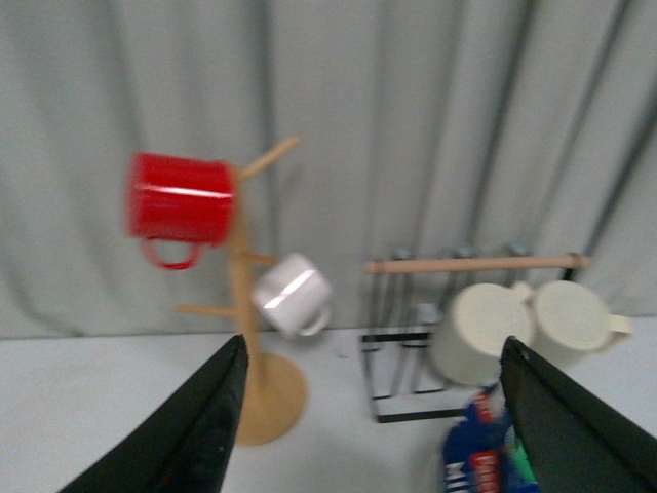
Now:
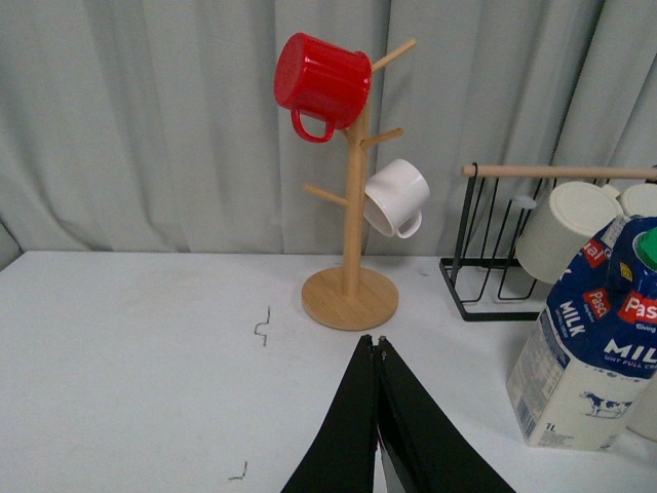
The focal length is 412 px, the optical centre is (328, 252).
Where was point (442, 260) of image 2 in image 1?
[362, 338]
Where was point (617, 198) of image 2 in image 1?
[528, 303]
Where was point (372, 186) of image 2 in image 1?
[263, 290]
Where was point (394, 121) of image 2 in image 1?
[291, 209]
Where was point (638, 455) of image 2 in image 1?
out of view
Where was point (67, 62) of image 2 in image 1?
out of view
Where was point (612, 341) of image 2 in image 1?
out of view
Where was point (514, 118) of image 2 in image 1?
[425, 201]
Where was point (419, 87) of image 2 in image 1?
[314, 177]
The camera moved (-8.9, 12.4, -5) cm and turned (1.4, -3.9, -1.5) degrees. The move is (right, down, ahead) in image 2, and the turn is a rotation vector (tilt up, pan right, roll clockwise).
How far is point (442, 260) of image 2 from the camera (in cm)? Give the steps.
Match in image 1: (362, 338)
Lens distortion: small
Without the rotation = (362, 338) rotated by (-1.4, 3.9, 1.5) degrees = (388, 351)
Disparity in y = 351 − 260 = 91 px
Pixels from centre = 351 − 252 = 99 px
Depth = (focal length × move down − pixels from centre × move ahead) ÷ disparity = (412 × 12.4 − 99 × (-5)) ÷ 91 = (5108.8 − (-495)) ÷ 91 = 5603.8 ÷ 91 = 61.6 cm
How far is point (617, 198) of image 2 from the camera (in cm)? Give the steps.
Match in image 1: (528, 303)
Lens distortion: small
Without the rotation = (528, 303) rotated by (-1.4, 3.9, 1.5) degrees = (563, 321)
Disparity in y = 321 − 198 = 123 px
Pixels from centre = 321 − 252 = 69 px
Depth = (focal length × move down − pixels from centre × move ahead) ÷ disparity = (412 × 12.4 − 69 × (-5)) ÷ 123 = (5108.8 − (-345)) ÷ 123 = 5453.8 ÷ 123 = 44.3 cm
